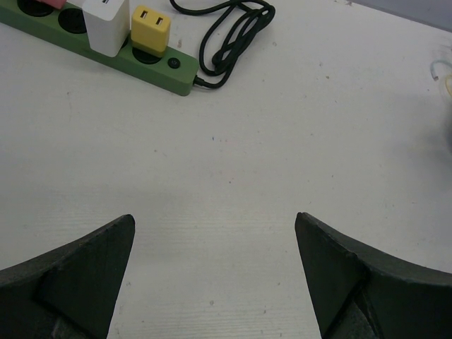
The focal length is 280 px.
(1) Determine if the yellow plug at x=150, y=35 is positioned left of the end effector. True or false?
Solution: True.
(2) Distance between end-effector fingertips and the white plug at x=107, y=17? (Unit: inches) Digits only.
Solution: 10.1
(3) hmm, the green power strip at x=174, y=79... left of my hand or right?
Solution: left
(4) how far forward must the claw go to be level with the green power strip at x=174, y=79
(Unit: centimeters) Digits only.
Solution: 24.1
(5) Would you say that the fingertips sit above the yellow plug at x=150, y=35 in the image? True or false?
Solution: False.
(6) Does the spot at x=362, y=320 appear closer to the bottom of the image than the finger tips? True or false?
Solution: True.
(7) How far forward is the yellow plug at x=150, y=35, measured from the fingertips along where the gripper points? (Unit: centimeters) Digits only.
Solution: 25.2
